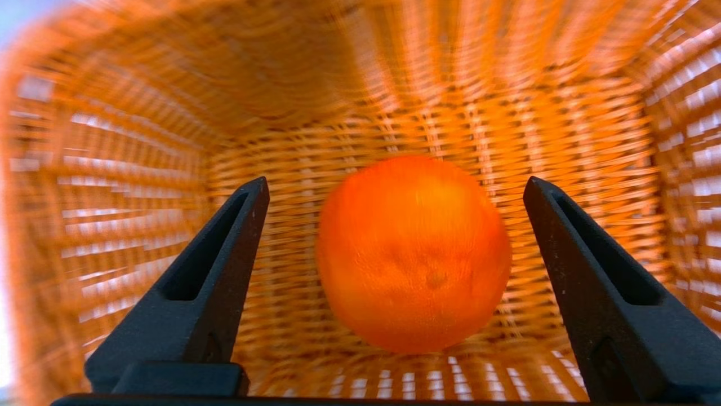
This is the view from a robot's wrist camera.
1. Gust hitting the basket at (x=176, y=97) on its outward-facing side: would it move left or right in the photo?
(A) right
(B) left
(A) right
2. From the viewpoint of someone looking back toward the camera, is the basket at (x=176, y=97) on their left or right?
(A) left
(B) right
(B) right
